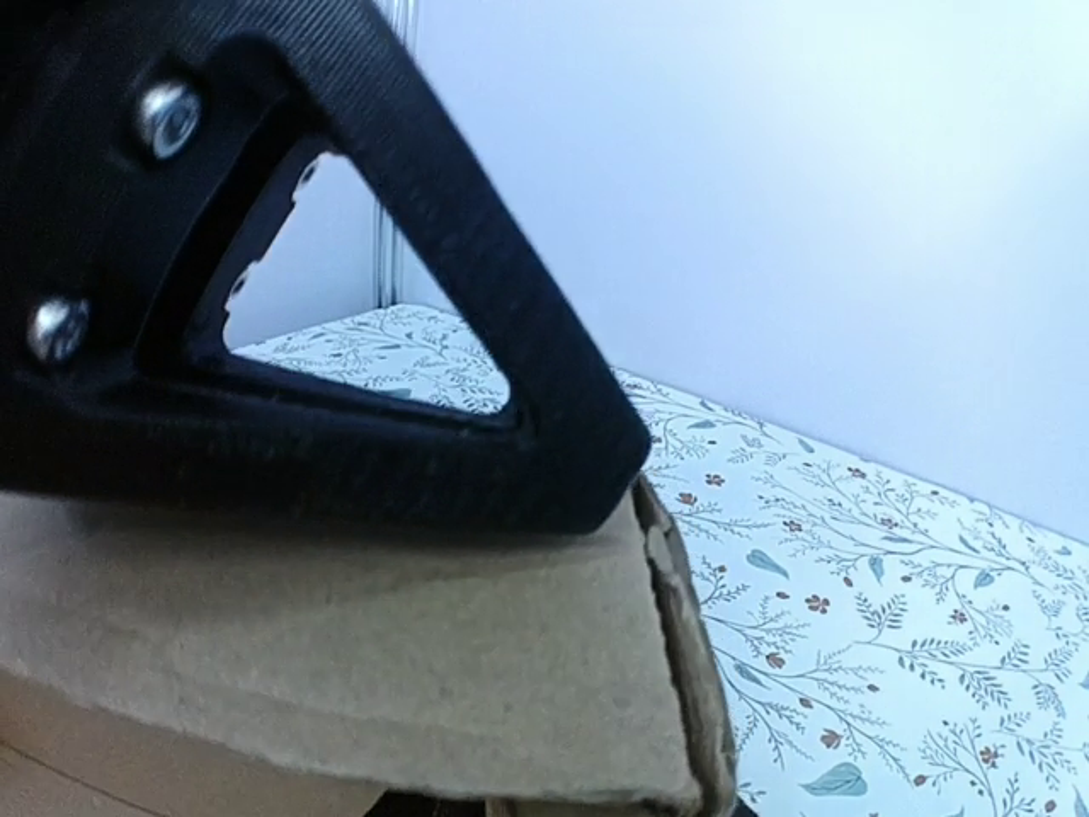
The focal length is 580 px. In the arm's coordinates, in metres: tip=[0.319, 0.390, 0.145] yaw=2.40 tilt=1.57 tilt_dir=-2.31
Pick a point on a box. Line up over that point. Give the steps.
Box: pixel (201, 664)
Where the gripper would land: (554, 704)
Error right in the picture ≈ -0.037 m
Error up in the picture ≈ -0.032 m (measured in the arm's xy plane; from this camera angle, the point appears above the landing spot)
Picture right, in the arm's axes = (cos(yaw), sin(yaw)) = (cos(2.40), sin(2.40)) = (-0.737, 0.675)
Picture up, in the arm's axes = (-sin(yaw), cos(yaw)) = (-0.675, -0.737)
Move = error right * picture right + error up * picture up = -0.037 * (-0.737, 0.675) + (-0.032) * (-0.675, -0.737) = (0.049, -0.001) m
Goal = tip + move = (0.319, 0.390) + (0.049, -0.001) = (0.368, 0.389) m
Length of the move = sqrt(0.049^2 + (-0.001)^2) = 0.049 m
Lined up already (within 0.02 m)? 0.049 >= 0.02, so no
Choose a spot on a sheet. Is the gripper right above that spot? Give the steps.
Sheet: pixel (897, 625)
Where the gripper would land: (554, 704)
Error right in the picture ≈ 0.226 m
Error up in the picture ≈ 0.147 m
Picture right, in the arm's axes = (cos(yaw), sin(yaw)) = (cos(2.40), sin(2.40)) = (-0.737, 0.675)
Picture up, in the arm's axes = (-sin(yaw), cos(yaw)) = (-0.675, -0.737)
Move = error right * picture right + error up * picture up = 0.226 * (-0.737, 0.675) + 0.147 * (-0.675, -0.737) = (-0.266, 0.044) m
Goal = tip + move = (0.319, 0.390) + (-0.266, 0.044) = (0.053, 0.434) m
Length of the move = sqrt((-0.266)^2 + 0.044^2) = 0.270 m
Lined up (within 0.02 m)? 0.270 >= 0.02, so no
